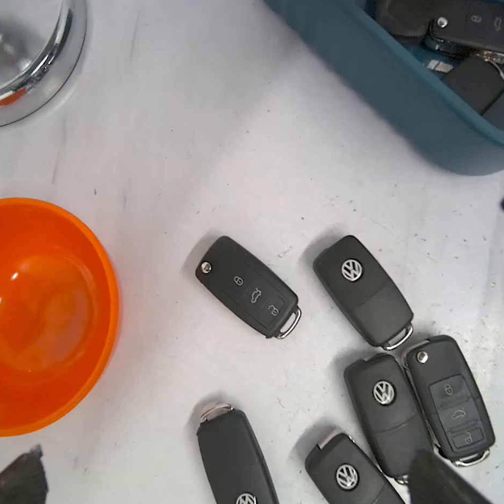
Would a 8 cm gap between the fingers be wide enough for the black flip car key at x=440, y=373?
Yep
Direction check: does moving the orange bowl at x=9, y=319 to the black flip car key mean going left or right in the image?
Right
